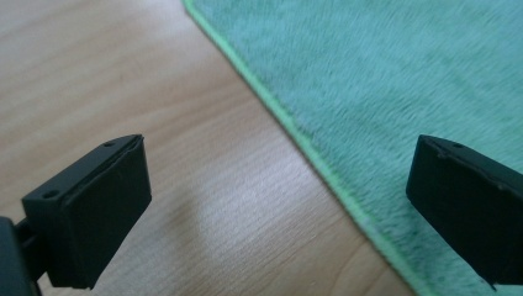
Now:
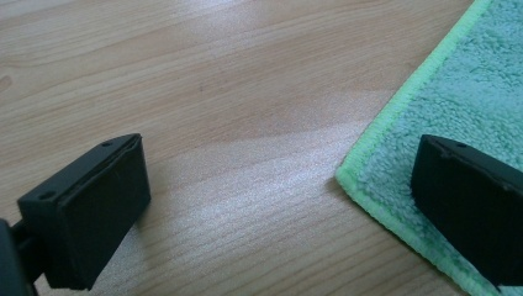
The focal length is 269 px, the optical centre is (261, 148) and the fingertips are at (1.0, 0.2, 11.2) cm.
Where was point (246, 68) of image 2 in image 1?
[156, 57]
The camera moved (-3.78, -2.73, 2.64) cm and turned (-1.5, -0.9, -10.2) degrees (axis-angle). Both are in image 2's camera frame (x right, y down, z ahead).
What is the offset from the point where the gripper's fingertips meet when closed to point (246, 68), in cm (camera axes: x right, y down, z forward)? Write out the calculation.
Match in image 1: (156, 57)
Lens distortion: small
Corrected for the turn = (156, 57) rotated by (1.5, 0.9, 10.2) degrees = (178, 33)
Parallax in x = 178 − 246 = -68 px
Pixels from centre = 178 − 261 = -83 px
Depth = (focal length × move right − pixels from centre × move ahead) ÷ parallax = (269 × (-3.78) − (-83) × 2.64) ÷ (-68) = (-1016.82 − (-219.12)) ÷ (-68) = -797.7 ÷ (-68) = 11.7 cm
Right of the camera = (x − centre x) × depth ÷ focal length = (246 − 261) × 11.7 ÷ 269 = -0.7 cm
Down from the camera = (y − centre y) × depth ÷ focal length = (68 − 148) × 11.7 ÷ 269 = -3.5 cm
Offset = (right, down, depth) − fingertips = (-0.7, -3.5, 11.7) − (1.0, 0.2, 11.2) = (-1.7, -3.7, 0.5) cm
Between the fingers? no
